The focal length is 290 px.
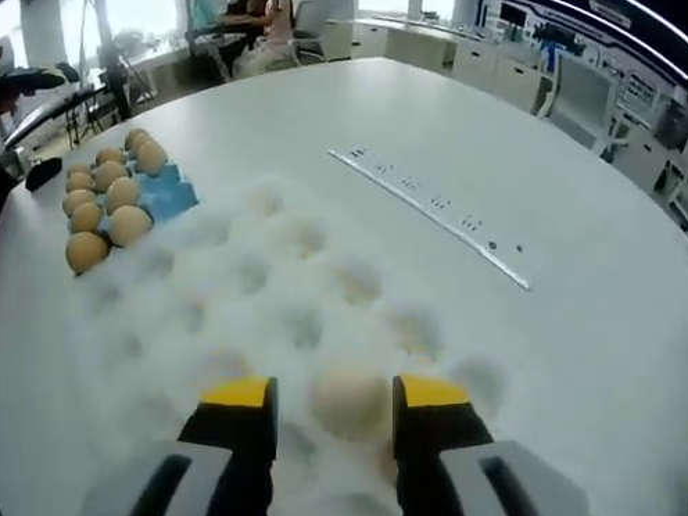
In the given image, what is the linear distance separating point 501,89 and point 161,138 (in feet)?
7.787

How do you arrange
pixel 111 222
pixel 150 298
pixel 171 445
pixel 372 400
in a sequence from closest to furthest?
pixel 171 445, pixel 372 400, pixel 150 298, pixel 111 222

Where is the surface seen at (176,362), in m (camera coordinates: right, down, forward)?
(-0.095, 0.062, 0.141)

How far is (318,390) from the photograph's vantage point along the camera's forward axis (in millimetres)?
140

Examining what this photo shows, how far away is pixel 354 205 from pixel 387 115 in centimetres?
25.7

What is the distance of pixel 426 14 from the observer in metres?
4.065

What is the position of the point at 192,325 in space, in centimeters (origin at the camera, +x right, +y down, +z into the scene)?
(-9.2, 4.2, 15.8)

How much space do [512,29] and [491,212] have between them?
224.75 inches

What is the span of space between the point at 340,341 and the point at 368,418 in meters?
0.047

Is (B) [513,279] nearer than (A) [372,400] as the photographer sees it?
No

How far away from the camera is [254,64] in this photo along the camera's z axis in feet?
5.113

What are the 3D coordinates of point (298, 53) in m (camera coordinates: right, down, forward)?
(-0.312, -1.456, 1.699)

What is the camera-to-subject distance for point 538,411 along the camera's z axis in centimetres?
15.2

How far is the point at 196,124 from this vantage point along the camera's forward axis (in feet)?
1.351

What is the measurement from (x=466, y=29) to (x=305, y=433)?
642.1cm

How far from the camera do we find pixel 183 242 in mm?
198

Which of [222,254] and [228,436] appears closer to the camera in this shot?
[228,436]

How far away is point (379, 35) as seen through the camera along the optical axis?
2.298m

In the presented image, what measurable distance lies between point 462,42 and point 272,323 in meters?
2.662

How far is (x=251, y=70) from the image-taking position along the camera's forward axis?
1.583 m

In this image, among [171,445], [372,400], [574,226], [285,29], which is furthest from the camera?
[285,29]

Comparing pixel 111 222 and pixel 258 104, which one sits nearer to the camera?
pixel 111 222

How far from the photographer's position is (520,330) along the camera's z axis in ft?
0.644
